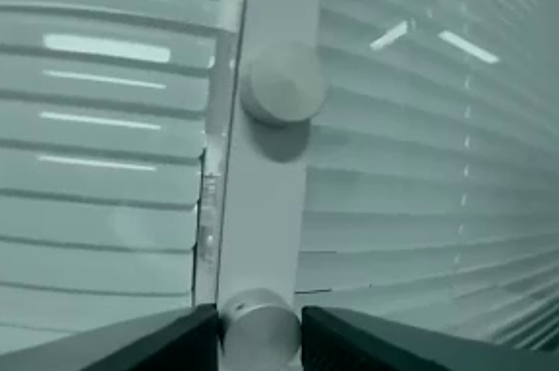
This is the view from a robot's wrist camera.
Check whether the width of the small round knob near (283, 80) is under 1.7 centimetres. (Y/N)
N.

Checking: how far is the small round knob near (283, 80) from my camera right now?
4.0 inches.

